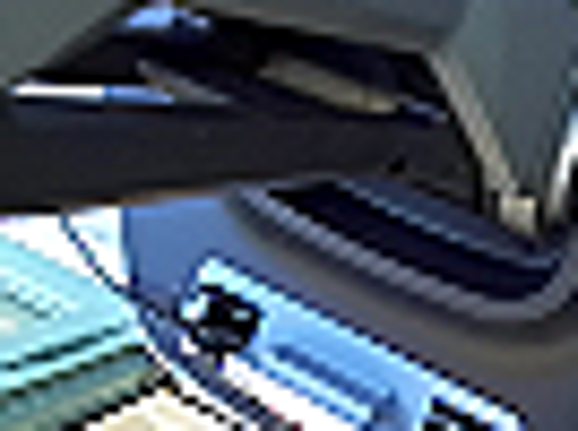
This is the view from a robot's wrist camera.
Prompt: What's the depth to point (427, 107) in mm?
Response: 274

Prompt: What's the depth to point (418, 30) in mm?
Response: 202

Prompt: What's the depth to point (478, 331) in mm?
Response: 373

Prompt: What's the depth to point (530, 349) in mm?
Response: 364

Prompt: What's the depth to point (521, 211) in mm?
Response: 306

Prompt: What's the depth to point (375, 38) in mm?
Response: 195

